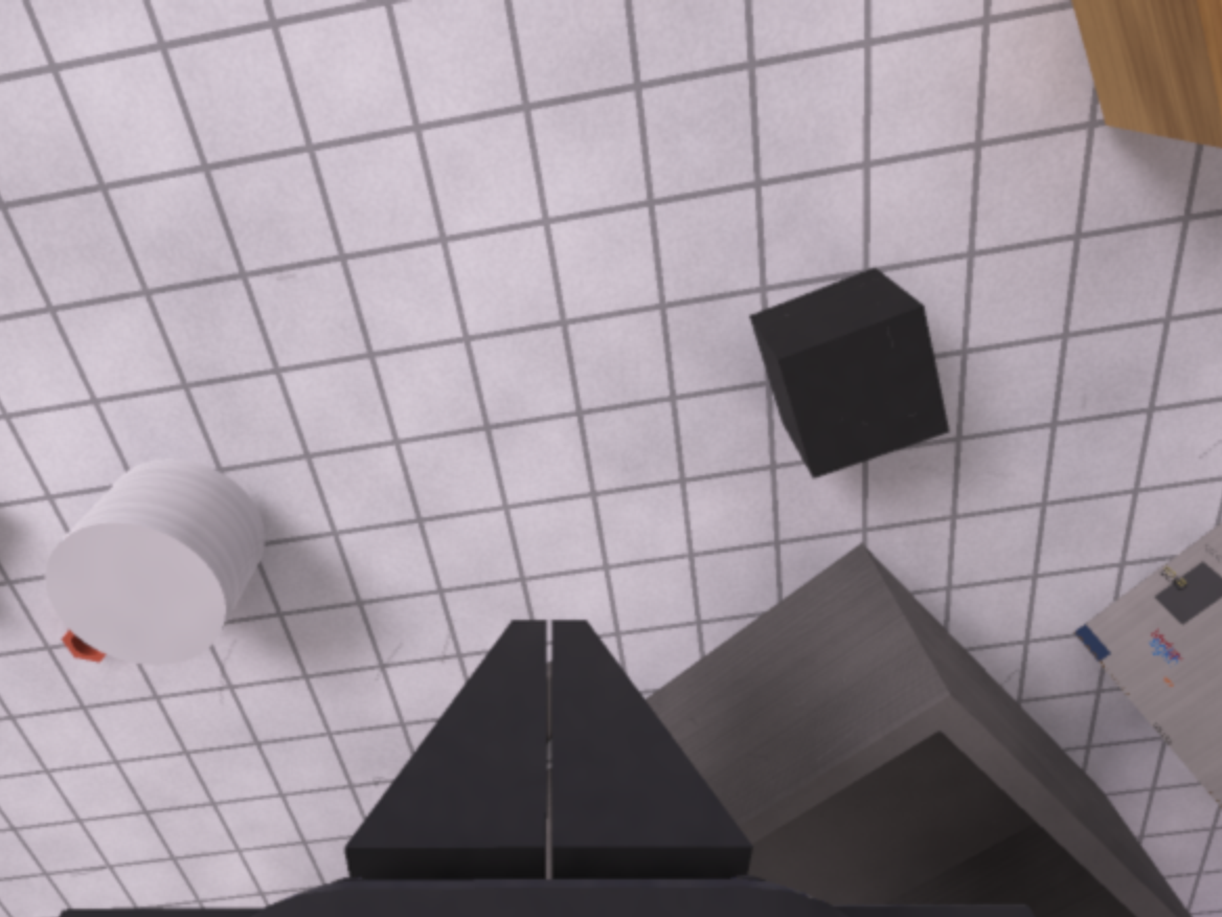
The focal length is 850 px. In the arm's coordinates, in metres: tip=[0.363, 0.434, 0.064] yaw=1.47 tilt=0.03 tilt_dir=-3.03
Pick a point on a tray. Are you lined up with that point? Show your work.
Tray: pixel (928, 807)
Where the gripper would land: (551, 482)
Offset right in the image ≈ 0.099 m
Offset up in the image ≈ -0.094 m
Image right, in the arm's axes = (cos(yaw), sin(yaw)) = (cos(1.47), sin(1.47)) = (0.101, 0.995)
Image up, in the arm's axes = (-sin(yaw), cos(yaw)) = (-0.995, 0.101)
Move = offset right * image right + offset up * image up = 0.099 * (0.101, 0.995) + (-0.094) * (-0.995, 0.101) = (0.104, 0.089) m
Goal = tip + move = (0.363, 0.434) + (0.104, 0.089) = (0.467, 0.523) m
Distance to move = sqrt(0.104^2 + 0.089^2) = 0.137 m
Lined up (within 0.02 m)? 0.137 >= 0.02, so no
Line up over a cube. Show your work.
Cube: pixel (852, 371)
Where the gripper would land: (551, 482)
Offset right in the image ≈ 0.050 m
Offset up in the image ≈ 0.034 m
Image right, in the arm's axes = (cos(yaw), sin(yaw)) = (cos(1.47), sin(1.47)) = (0.101, 0.995)
Image up, in the arm's axes = (-sin(yaw), cos(yaw)) = (-0.995, 0.101)
Move = offset right * image right + offset up * image up = 0.050 * (0.101, 0.995) + 0.034 * (-0.995, 0.101) = (-0.029, 0.053) m
Goal = tip + move = (0.363, 0.434) + (-0.029, 0.053) = (0.334, 0.487) m
Distance to move = sqrt((-0.029)^2 + 0.053^2) = 0.060 m
Lined up before moving (within 0.02 m)? 0.060 >= 0.02, so no
